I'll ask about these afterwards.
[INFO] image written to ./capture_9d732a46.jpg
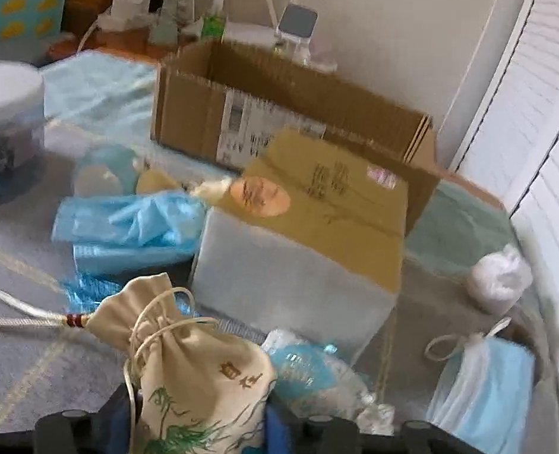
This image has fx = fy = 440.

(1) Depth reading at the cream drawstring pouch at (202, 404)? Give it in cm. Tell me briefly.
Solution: 12.1 cm, roughly.
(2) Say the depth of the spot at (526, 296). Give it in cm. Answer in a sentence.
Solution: The camera is 34.8 cm from the spot at (526, 296).
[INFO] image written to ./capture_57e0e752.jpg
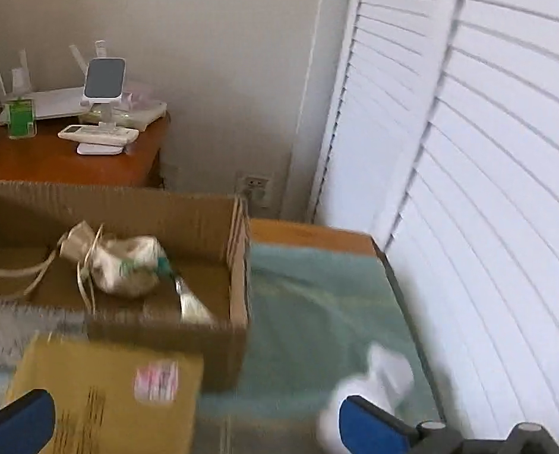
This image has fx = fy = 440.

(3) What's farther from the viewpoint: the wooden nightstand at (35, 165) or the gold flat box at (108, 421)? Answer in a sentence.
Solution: The wooden nightstand, it's more distant.
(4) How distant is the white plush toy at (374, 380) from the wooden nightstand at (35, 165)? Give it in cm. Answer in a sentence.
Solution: My estimate is 59.0 cm.
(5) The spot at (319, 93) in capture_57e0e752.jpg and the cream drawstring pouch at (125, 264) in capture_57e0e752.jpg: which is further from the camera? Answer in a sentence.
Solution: The farther one is the spot at (319, 93) in capture_57e0e752.jpg.
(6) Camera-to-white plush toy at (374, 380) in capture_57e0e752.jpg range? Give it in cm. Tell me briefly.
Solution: Looks like 25.7 cm.
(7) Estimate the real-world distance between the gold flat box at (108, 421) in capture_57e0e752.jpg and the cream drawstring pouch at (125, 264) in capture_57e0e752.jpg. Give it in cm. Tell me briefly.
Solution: Best guess: 14.2 cm.
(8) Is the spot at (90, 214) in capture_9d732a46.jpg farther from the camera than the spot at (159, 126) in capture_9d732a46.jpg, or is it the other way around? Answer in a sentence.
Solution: It would be the spot at (159, 126) in capture_9d732a46.jpg.
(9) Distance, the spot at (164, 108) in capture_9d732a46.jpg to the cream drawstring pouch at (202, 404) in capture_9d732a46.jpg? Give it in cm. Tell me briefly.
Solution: Around 26.6 cm, point to point.
